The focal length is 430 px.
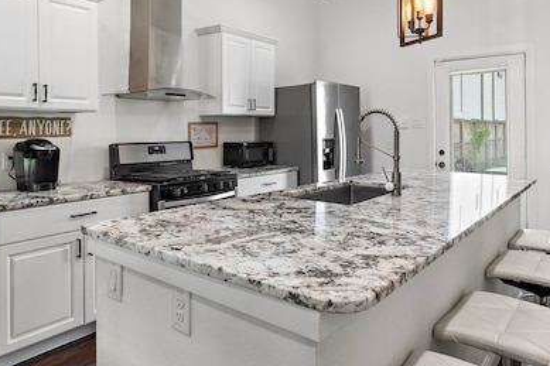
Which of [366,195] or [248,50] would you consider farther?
[248,50]

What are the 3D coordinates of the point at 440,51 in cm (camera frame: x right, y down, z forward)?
(180, -143, 448)

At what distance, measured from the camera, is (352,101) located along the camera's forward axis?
4741 millimetres

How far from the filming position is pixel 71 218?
8.60ft

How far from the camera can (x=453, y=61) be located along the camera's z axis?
4.44 meters

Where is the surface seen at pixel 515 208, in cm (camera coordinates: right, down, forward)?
(158, 16, 278)

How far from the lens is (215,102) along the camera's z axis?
156 inches

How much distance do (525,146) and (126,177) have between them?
3651 millimetres

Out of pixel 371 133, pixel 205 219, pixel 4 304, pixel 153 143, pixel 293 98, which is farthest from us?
pixel 371 133

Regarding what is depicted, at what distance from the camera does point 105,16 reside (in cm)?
329

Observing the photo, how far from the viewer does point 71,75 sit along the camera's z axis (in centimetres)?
284

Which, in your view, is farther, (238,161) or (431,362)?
(238,161)

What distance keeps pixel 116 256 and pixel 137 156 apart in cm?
219

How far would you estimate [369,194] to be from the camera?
2502 millimetres

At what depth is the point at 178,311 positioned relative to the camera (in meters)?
1.26

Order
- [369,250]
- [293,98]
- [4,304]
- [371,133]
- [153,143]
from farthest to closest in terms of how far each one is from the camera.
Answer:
1. [371,133]
2. [293,98]
3. [153,143]
4. [4,304]
5. [369,250]

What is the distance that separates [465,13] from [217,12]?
2.59 metres

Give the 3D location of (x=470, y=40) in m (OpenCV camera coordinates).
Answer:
(2.04, -1.49, 4.28)

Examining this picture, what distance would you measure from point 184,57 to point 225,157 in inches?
41.0

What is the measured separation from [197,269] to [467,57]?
4160 millimetres

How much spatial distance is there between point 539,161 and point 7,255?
426 centimetres

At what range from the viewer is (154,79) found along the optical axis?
3284 millimetres

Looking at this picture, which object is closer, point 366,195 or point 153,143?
point 366,195
